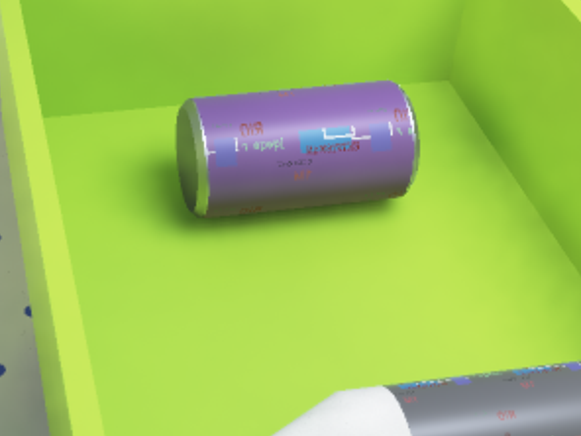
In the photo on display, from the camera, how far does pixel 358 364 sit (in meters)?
0.587

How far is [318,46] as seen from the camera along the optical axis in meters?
0.739

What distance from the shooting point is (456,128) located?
2.447ft

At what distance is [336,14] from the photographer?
0.728m

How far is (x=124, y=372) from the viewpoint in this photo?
56.6 centimetres

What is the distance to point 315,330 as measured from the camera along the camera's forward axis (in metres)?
0.601

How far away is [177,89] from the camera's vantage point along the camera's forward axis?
0.730 meters

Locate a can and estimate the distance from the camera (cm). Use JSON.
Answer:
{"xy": [297, 148], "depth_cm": 62.5}

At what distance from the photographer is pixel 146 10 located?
0.687 meters

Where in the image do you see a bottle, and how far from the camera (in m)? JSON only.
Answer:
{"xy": [450, 431], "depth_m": 0.485}
